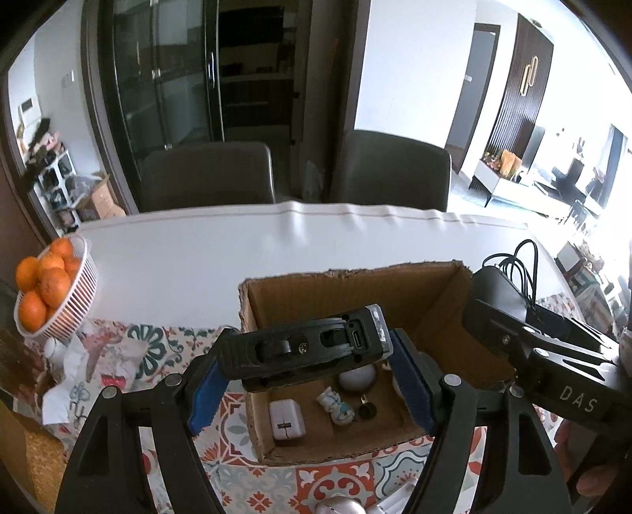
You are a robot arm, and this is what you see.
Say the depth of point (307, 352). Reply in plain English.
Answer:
Roughly 8.5 centimeters.
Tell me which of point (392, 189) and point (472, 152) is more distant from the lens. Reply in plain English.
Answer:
Farther: point (472, 152)
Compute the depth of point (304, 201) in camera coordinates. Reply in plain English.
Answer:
Point (304, 201) sits about 173.0 centimeters away.
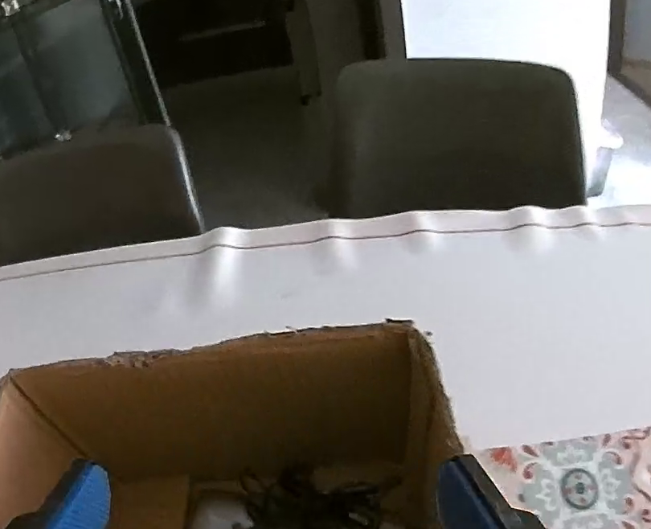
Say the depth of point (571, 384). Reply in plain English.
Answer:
Roughly 36.4 centimeters.
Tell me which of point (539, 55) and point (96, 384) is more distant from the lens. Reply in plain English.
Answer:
Farther: point (539, 55)
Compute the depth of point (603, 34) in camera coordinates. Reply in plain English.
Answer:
Point (603, 34) sits about 114.4 centimeters away.
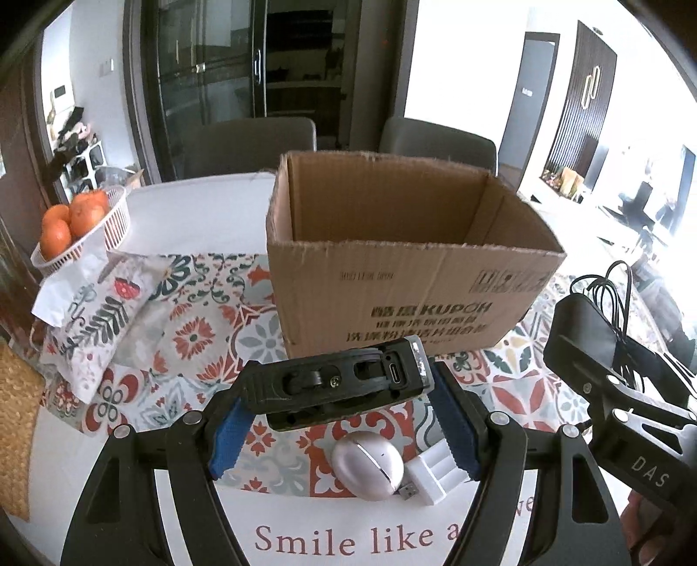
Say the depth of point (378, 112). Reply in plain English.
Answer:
Roughly 126.0 centimeters.
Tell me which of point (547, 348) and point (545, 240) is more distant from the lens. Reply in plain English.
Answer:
Farther: point (545, 240)
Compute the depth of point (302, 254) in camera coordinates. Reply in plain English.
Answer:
Point (302, 254) sits about 14.3 centimeters away.
